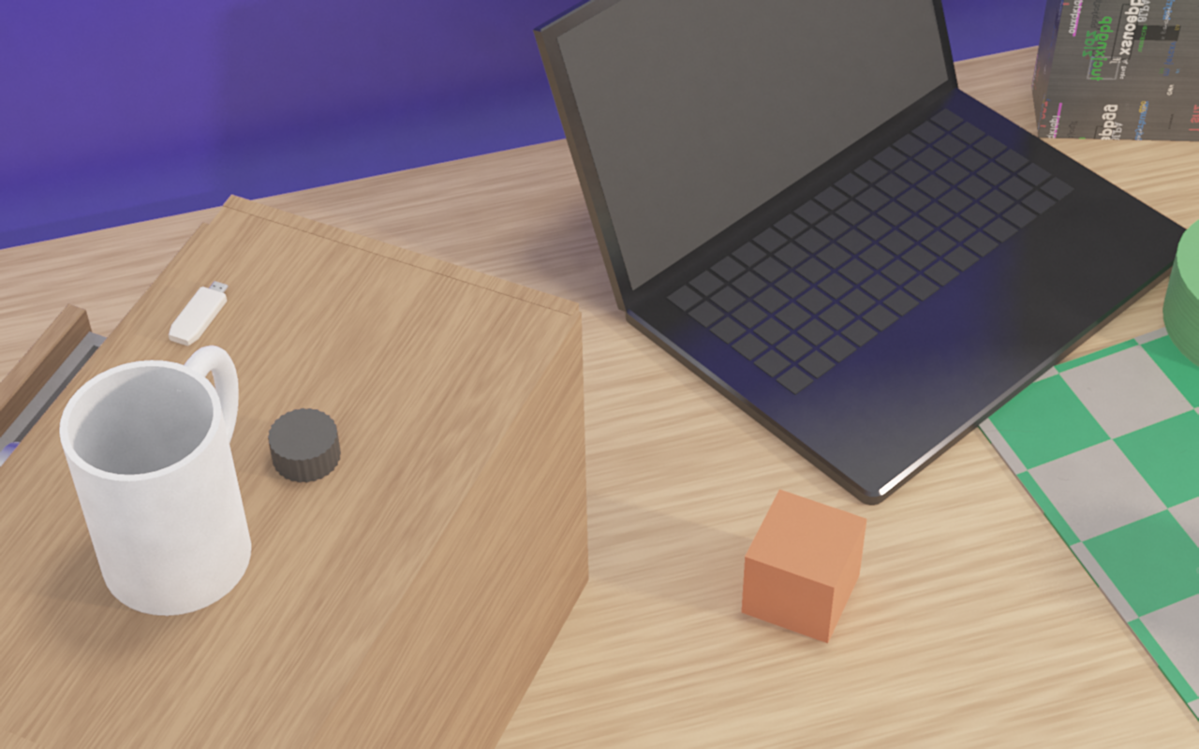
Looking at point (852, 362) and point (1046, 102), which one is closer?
point (852, 362)

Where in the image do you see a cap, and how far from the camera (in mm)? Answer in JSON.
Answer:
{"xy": [304, 445], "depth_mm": 944}

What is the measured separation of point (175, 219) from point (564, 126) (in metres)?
0.30

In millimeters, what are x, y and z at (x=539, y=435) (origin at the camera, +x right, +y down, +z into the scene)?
(-29, 30, 1017)

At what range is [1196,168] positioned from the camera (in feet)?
4.61

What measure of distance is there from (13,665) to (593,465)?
433 millimetres

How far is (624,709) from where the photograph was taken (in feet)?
3.68

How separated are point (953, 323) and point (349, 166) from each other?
434 millimetres

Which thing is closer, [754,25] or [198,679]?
[198,679]

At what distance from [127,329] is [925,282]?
528 millimetres

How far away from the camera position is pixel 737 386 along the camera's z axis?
126.2 cm

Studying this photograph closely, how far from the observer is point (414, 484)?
94.9cm

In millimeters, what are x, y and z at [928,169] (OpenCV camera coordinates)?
(218, -135, 1389)

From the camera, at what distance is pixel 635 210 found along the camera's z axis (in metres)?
1.29

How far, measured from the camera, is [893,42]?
1395 millimetres

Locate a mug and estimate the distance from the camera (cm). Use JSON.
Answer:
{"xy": [176, 509], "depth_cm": 85.4}

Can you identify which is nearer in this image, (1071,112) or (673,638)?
(673,638)

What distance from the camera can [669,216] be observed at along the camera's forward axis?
130.8 centimetres

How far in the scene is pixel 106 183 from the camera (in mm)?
1401
